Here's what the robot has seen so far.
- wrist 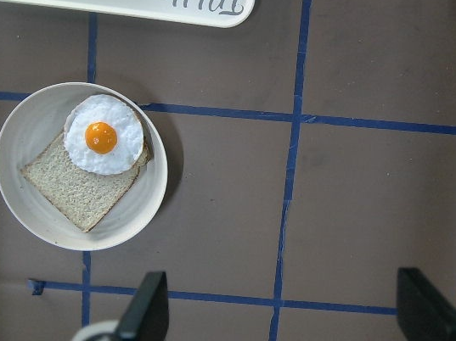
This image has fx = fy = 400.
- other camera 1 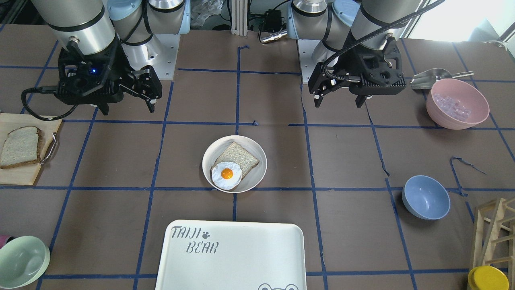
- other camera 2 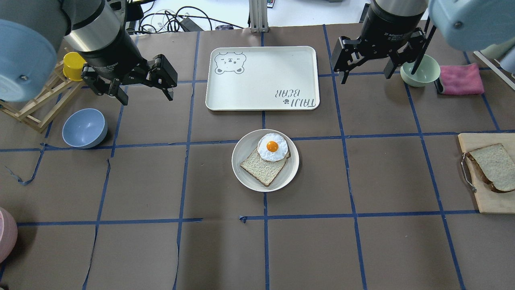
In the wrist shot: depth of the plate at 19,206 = 18.6 in
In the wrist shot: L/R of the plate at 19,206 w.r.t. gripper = Left
